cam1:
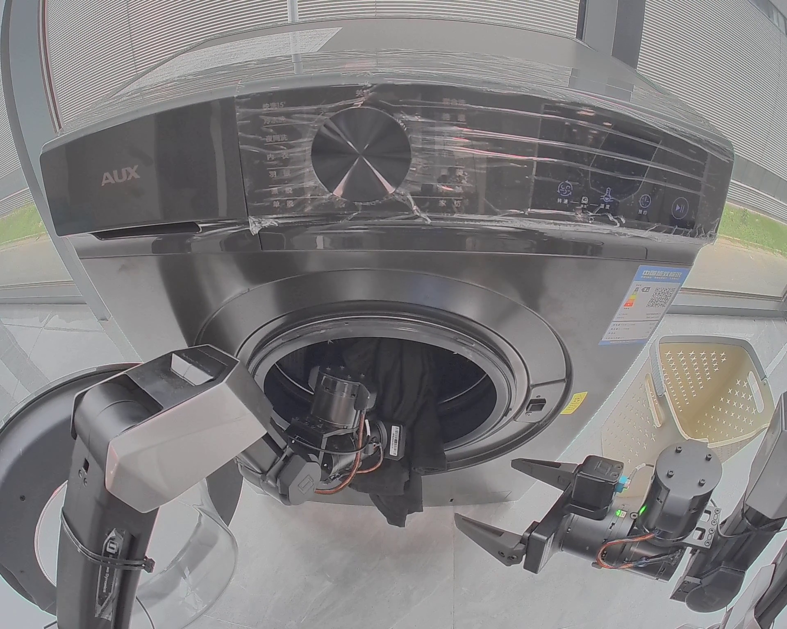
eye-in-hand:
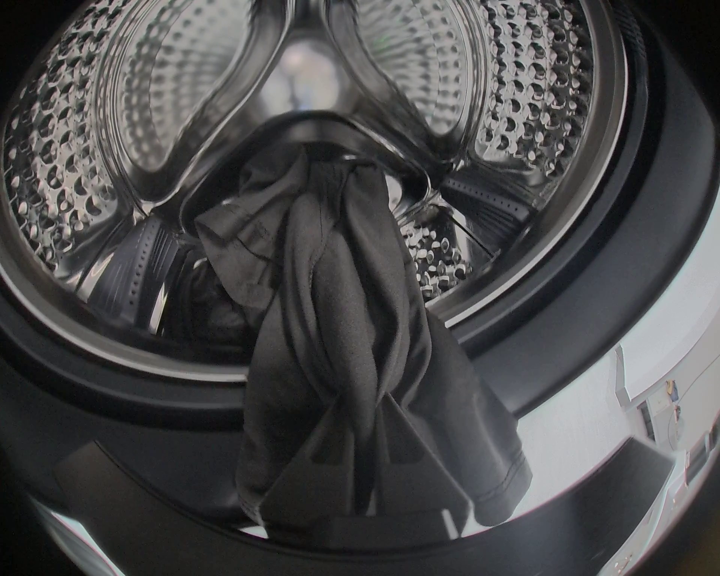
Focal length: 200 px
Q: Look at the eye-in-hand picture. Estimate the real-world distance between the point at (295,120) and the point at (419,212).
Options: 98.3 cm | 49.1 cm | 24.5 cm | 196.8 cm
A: 24.5 cm
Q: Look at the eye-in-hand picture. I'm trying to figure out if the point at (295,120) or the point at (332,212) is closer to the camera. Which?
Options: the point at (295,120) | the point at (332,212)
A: the point at (332,212)
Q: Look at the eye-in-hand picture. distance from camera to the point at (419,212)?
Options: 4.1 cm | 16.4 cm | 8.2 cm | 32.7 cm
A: 32.7 cm
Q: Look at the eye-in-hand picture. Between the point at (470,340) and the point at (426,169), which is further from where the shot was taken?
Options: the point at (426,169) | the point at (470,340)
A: the point at (426,169)
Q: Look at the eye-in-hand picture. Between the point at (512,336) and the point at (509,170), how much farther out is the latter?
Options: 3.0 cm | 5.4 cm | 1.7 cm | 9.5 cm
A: 9.5 cm
